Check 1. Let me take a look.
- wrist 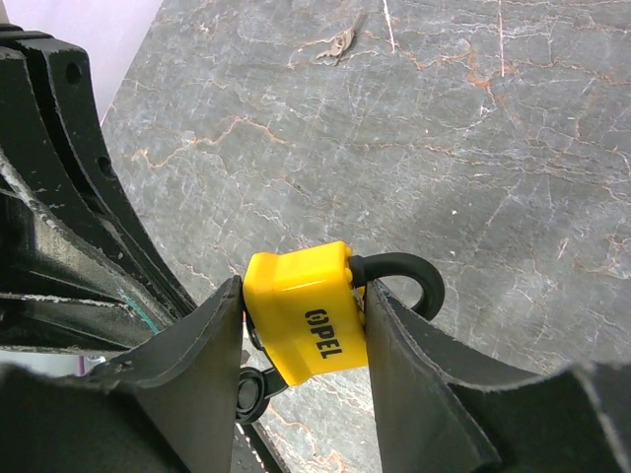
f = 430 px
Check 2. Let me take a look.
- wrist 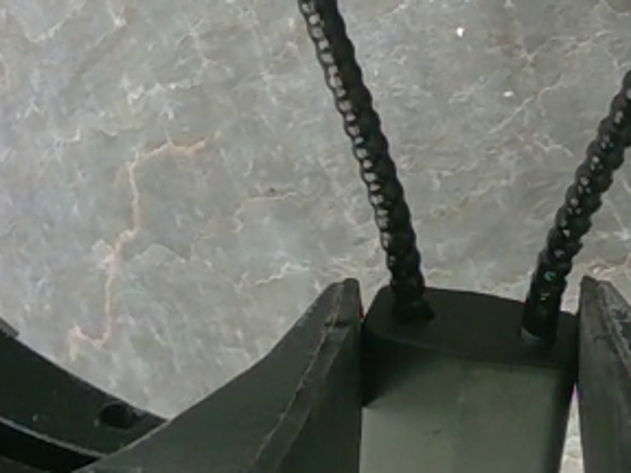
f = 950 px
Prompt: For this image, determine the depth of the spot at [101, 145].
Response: 20.3 inches.

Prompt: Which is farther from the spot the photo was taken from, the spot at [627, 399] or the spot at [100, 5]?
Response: The spot at [100, 5].

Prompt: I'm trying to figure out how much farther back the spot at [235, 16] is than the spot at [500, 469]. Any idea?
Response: 9.5 inches.

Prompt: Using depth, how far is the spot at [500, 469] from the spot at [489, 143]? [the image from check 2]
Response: 6.7 inches.

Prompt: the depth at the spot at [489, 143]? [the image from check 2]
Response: 11.8 inches.

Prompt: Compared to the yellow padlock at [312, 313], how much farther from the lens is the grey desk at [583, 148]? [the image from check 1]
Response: 3.9 inches.

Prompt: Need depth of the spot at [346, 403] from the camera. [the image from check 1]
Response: 11.6 inches.

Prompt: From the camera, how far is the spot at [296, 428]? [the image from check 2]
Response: 3.6 inches.

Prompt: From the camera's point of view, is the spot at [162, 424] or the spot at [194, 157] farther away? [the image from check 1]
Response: The spot at [194, 157].

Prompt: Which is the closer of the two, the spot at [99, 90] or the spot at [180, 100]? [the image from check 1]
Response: The spot at [180, 100].

